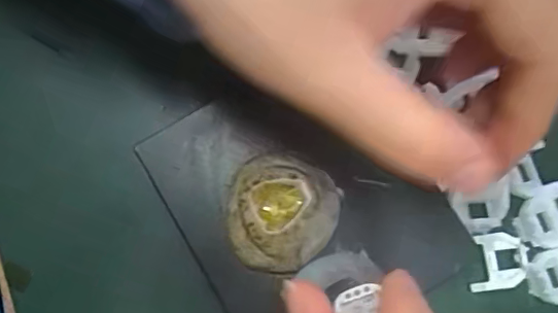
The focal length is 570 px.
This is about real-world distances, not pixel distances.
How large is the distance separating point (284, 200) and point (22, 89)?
14.9 cm

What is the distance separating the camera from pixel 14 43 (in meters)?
0.262

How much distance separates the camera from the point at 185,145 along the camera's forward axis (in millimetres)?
221

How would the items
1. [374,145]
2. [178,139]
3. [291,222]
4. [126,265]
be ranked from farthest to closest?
1. [126,265]
2. [178,139]
3. [291,222]
4. [374,145]

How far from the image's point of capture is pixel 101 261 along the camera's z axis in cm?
25.8

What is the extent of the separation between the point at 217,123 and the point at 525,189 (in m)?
0.126

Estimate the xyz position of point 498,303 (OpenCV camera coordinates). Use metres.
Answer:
(0.087, 0.058, 0.227)

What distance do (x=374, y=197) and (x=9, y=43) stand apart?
180mm

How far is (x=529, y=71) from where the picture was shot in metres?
0.151

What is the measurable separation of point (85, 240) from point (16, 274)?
4.0cm

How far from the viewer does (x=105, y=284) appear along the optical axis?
0.255 meters

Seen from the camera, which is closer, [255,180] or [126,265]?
[255,180]

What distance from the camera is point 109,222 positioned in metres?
0.251

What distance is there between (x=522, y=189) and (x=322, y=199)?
8.4 cm

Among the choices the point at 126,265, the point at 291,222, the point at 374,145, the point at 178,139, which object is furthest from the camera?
the point at 126,265

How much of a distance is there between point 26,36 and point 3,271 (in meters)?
0.104

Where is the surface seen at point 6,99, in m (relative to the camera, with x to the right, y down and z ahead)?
(-0.133, -0.028, 0.277)

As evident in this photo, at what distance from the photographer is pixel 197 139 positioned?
0.722ft

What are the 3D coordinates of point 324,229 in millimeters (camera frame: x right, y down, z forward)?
(17, 27, 211)

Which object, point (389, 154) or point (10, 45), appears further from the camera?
point (10, 45)

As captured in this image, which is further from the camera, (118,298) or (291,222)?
(118,298)

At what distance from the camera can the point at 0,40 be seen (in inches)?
10.42

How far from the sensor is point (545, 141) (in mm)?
235
